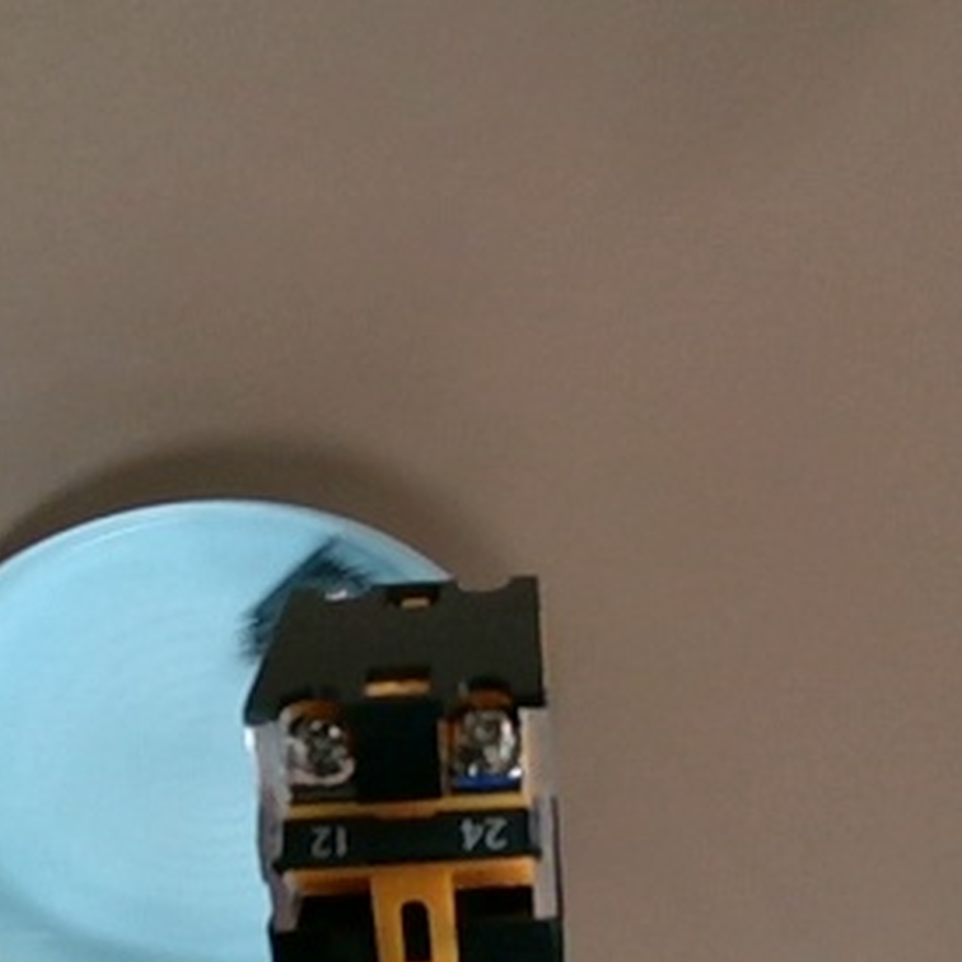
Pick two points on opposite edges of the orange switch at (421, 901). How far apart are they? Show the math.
True size ≈ 2.8 cm
Opposite edges: (269, 914), (558, 890)
Apparent size = √((558 − 269)² + (914 − 890)²) = 290 px
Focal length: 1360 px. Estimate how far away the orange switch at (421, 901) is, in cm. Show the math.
Depth = focal length × true size / apparent size = 1360 × 2.8 / 290 = 13.1 cm
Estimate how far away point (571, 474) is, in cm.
39.7
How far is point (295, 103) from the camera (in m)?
0.34
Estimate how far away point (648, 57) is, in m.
0.35
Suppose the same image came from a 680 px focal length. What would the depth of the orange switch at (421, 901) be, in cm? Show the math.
Depth = focal length × true size / apparent size = 680 × 2.8 / 290 = 6.6 cm
